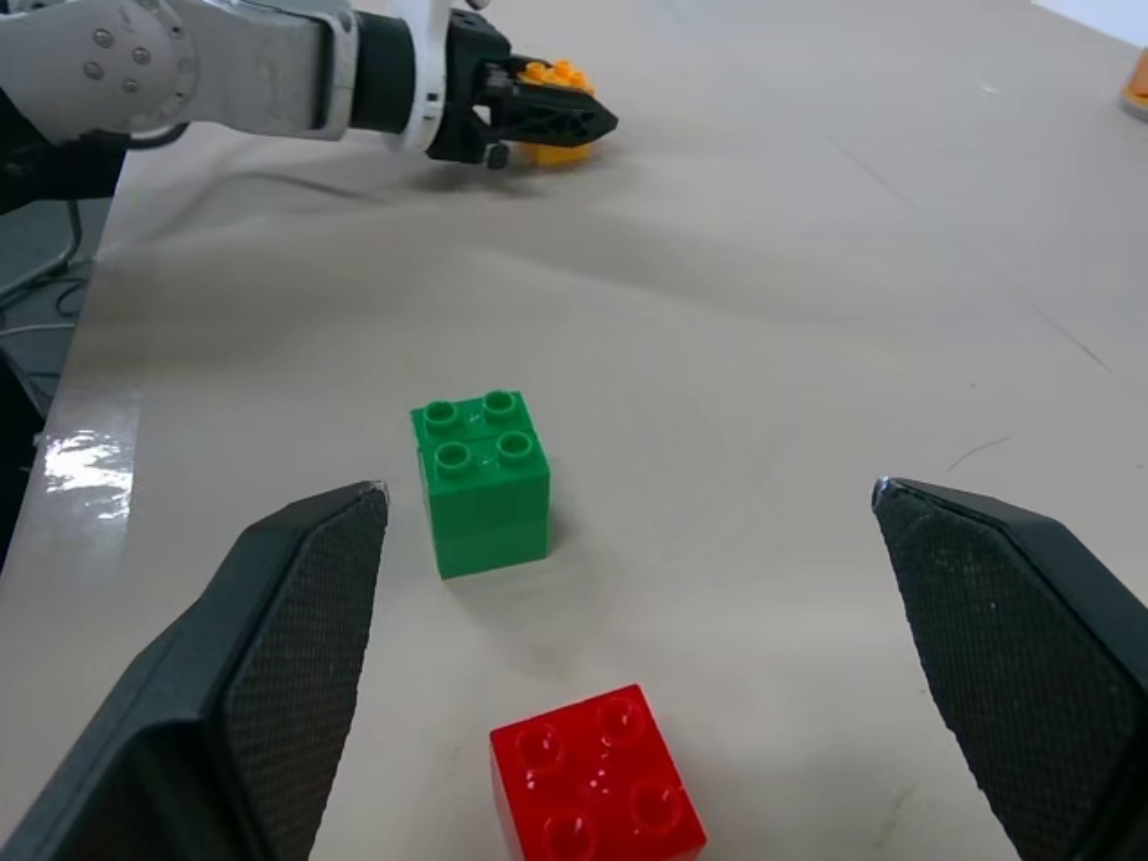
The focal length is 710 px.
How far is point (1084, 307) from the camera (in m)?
0.303
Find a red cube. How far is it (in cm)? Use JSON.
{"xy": [587, 784], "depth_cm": 12.2}
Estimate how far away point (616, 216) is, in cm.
33.4
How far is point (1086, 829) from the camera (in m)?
0.063
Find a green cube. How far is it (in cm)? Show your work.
Location: (485, 465)
Opposite edges: (471, 401), (502, 565)
Span in the image = sqrt((502 - 471)^2 + (565 - 401)^2) = 167 px
True span: about 4.5 cm
Distance from the camera = focal length * true span / span in the image = 710 * 4.5 / 167 = 19.1 cm
